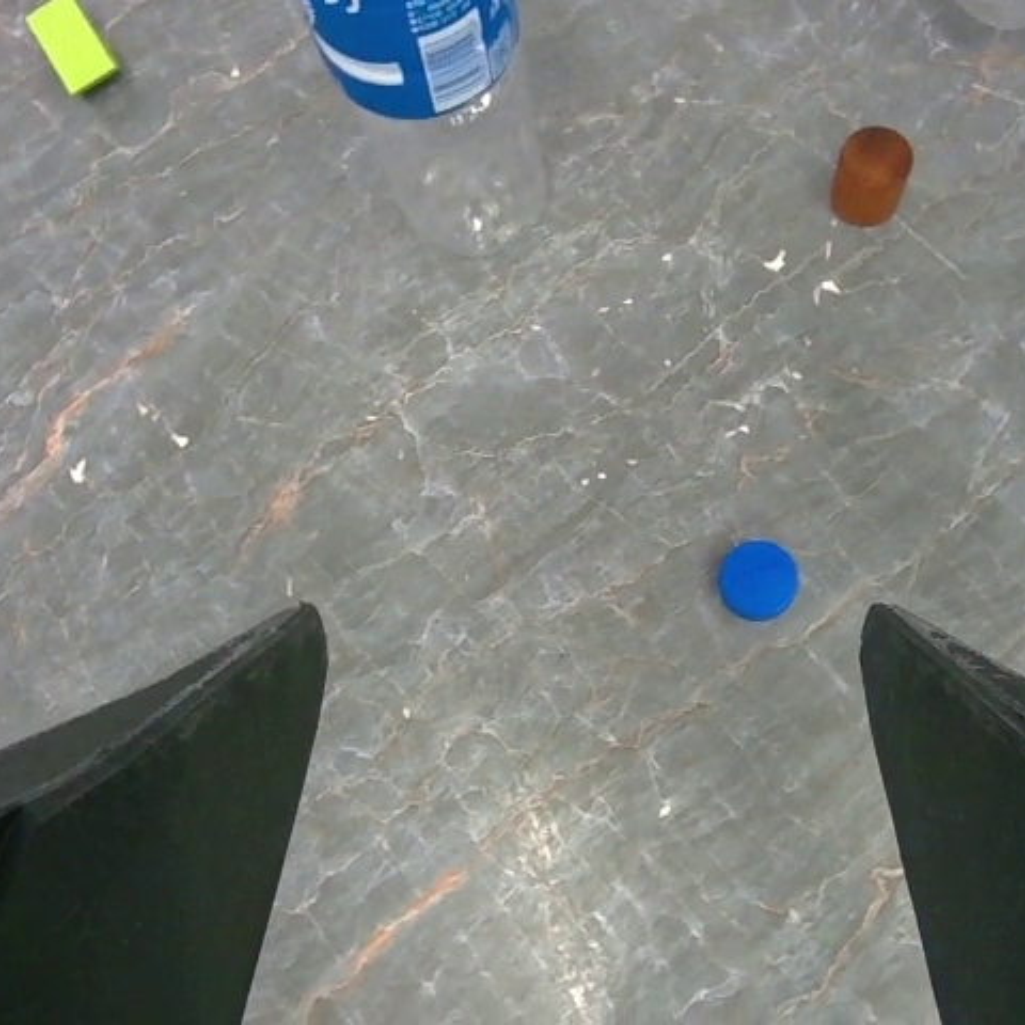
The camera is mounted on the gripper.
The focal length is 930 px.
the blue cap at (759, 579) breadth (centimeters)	3.2
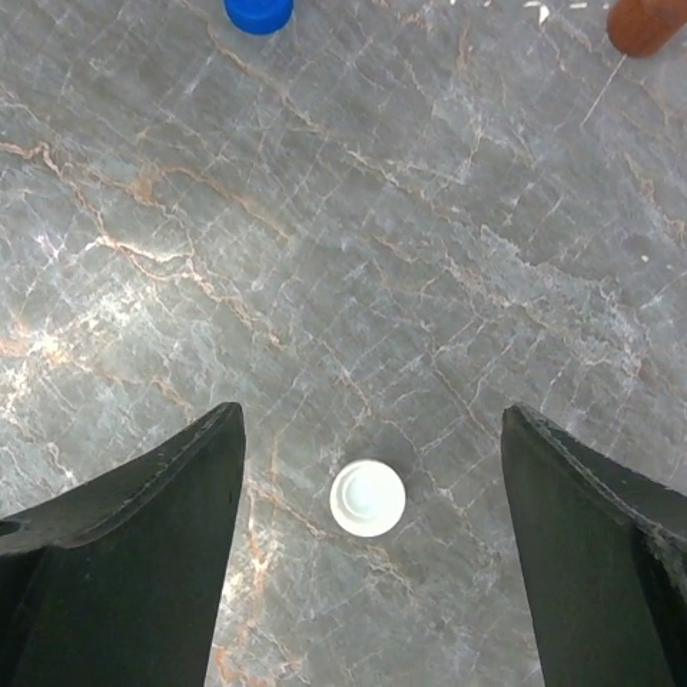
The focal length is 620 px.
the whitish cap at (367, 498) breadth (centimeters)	3.3
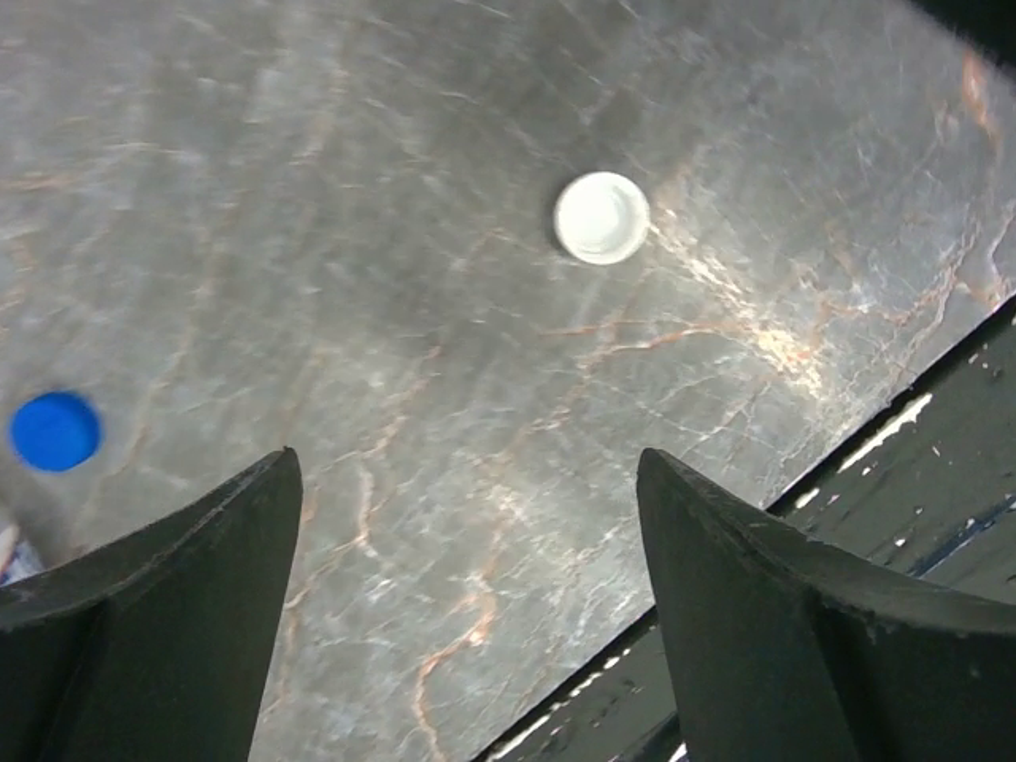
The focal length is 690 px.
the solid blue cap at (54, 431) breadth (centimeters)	3.3
